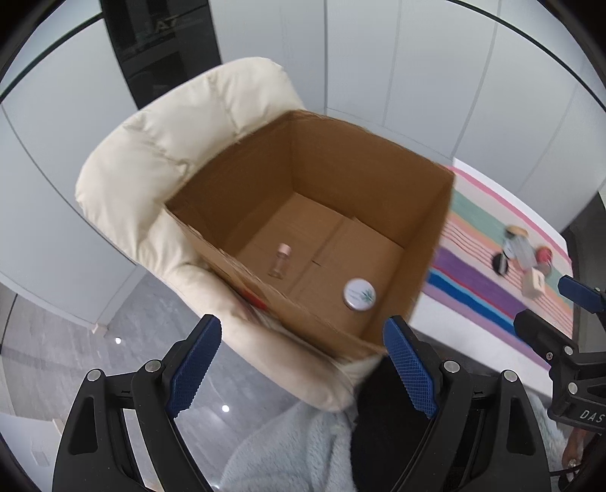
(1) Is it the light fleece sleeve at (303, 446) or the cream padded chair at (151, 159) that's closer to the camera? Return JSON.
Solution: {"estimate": "light fleece sleeve"}
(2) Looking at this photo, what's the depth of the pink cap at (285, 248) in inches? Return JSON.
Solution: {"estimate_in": 16.7}
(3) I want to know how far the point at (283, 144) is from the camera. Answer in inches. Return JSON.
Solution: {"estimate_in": 15.4}
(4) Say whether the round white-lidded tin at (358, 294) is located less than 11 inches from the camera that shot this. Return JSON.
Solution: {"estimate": false}
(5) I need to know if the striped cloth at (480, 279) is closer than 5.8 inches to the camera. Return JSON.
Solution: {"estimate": false}
